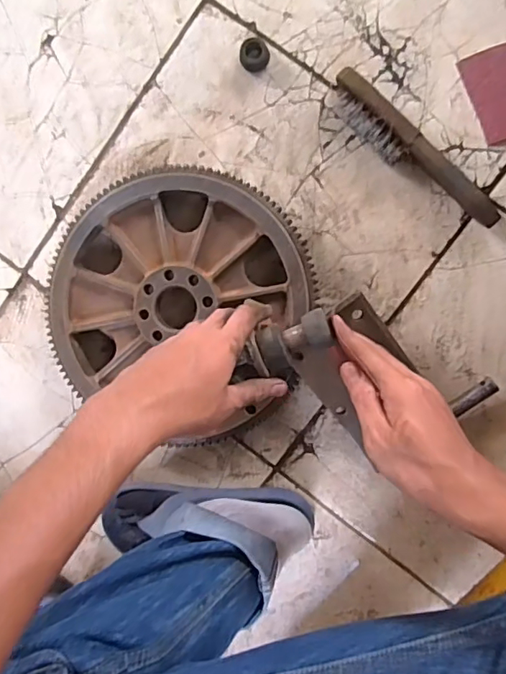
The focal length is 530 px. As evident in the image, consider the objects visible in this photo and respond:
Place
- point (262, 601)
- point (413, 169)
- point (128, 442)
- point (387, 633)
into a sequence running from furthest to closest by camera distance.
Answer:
point (413, 169) > point (262, 601) > point (387, 633) > point (128, 442)

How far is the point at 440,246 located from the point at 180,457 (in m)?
0.401

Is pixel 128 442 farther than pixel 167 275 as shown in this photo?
No

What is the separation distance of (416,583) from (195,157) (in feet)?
1.888

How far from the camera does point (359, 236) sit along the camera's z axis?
61.8cm

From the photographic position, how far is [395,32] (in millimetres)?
600

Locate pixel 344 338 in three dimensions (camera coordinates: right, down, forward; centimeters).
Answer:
(6.9, 0.1, 40.0)

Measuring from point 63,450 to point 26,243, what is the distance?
45.8 cm

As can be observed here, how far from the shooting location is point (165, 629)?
14.34 inches

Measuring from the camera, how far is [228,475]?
65.9 cm

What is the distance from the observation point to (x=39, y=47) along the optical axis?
655mm

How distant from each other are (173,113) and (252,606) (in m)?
0.545

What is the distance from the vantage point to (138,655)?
33.7cm

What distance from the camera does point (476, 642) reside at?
35.4 centimetres

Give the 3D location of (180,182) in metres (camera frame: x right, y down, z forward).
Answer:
(-0.081, -0.173, 0.592)

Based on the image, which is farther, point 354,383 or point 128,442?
point 354,383

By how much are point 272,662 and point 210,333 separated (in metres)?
0.219

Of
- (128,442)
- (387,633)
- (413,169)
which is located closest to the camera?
(128,442)

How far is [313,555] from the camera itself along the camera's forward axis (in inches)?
25.54

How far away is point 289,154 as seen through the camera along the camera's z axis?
0.626m

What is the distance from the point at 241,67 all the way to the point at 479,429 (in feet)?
1.666

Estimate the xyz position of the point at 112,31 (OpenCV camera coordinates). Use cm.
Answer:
(-17.0, -36.9, 64.1)
